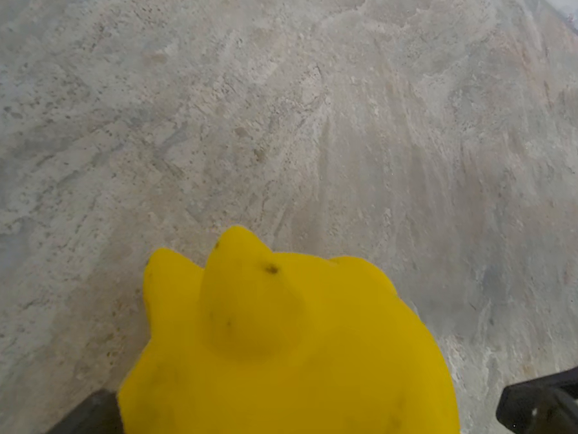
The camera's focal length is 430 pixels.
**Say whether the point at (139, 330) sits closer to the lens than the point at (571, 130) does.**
yes

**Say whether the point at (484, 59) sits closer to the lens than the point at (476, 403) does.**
no

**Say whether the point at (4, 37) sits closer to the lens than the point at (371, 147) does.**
yes

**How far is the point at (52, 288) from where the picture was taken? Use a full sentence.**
The camera depth at the point at (52, 288) is 15.7 cm.

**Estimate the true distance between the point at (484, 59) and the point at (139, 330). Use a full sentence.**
The estimated distance from the point at (139, 330) to the point at (484, 59) is 32.5 cm.

